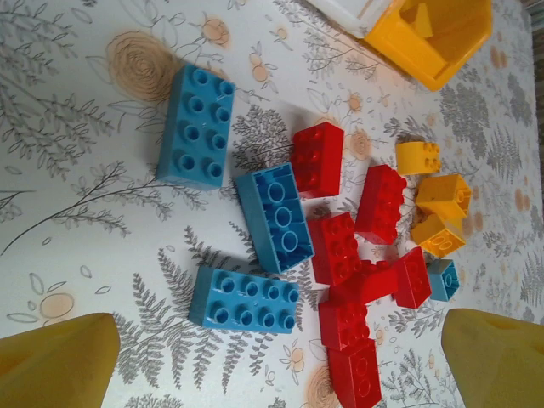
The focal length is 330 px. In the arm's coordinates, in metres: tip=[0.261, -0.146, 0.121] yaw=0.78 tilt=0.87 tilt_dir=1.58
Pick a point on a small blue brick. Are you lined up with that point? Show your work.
Small blue brick: at (267, 191)
Going straight down, the gripper lands at: (153, 290)
Error right in the image ≈ 0.058 m
Error up in the image ≈ 0.055 m
Image right, in the arm's axes = (cos(yaw), sin(yaw)) = (cos(0.78), sin(0.78)) = (0.711, 0.703)
Image up, in the arm's axes = (-sin(yaw), cos(yaw)) = (-0.703, 0.711)
Move = error right * image right + error up * image up = 0.058 * (0.711, 0.703) + 0.055 * (-0.703, 0.711) = (0.003, 0.080) m
Target = tip + move = (0.261, -0.146) + (0.003, 0.080) = (0.264, -0.066) m
Distance to move = sqrt(0.003^2 + 0.080^2) = 0.080 m
Lined up (within 0.02 m)? 0.080 >= 0.02, so no
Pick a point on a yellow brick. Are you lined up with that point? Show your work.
Yellow brick: at (416, 156)
Going straight down, the gripper lands at: (153, 290)
Error right in the image ≈ 0.243 m
Error up in the image ≈ 0.107 m
Image right, in the arm's axes = (cos(yaw), sin(yaw)) = (cos(0.78), sin(0.78)) = (0.711, 0.703)
Image up, in the arm's axes = (-sin(yaw), cos(yaw)) = (-0.703, 0.711)
Move = error right * image right + error up * image up = 0.243 * (0.711, 0.703) + 0.107 * (-0.703, 0.711) = (0.098, 0.247) m
Target = tip + move = (0.261, -0.146) + (0.098, 0.247) = (0.359, 0.101) m
Distance to move = sqrt(0.098^2 + 0.247^2) = 0.266 m
Lined up (within 0.02 m)? 0.266 >= 0.02, so no
